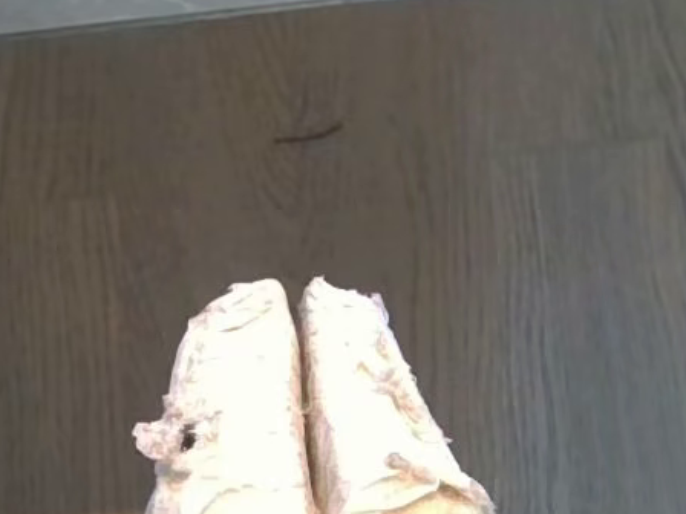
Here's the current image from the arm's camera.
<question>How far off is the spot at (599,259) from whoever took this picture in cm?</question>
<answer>roughly 71.1 cm</answer>
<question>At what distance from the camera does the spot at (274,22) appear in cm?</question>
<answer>roughly 74.7 cm</answer>
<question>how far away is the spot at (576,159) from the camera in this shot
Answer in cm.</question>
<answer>roughly 72.9 cm</answer>
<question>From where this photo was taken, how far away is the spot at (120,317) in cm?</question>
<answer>roughly 68.4 cm</answer>
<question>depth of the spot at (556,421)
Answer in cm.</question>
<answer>roughly 68.0 cm</answer>
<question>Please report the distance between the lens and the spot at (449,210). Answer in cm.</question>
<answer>roughly 71.6 cm</answer>
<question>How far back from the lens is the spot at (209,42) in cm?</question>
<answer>roughly 74.1 cm</answer>
